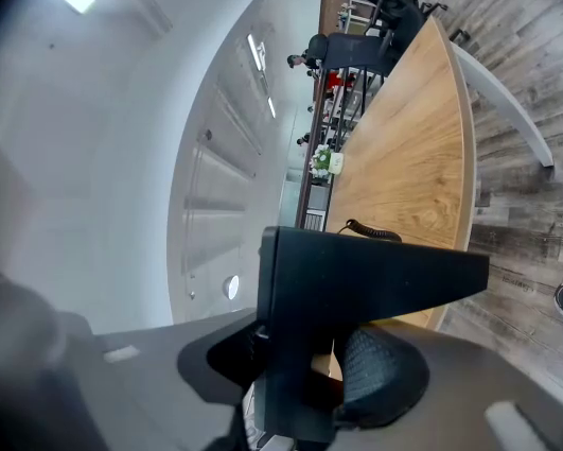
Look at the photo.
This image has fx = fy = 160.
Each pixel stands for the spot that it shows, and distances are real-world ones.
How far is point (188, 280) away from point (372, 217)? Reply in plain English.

Around 164.2 in.

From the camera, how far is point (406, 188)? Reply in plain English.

Roughly 9.7 in from the viewpoint.

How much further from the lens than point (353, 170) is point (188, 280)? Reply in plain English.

That's about 112.6 in.

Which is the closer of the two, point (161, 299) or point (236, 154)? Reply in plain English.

Point (161, 299) is in front.

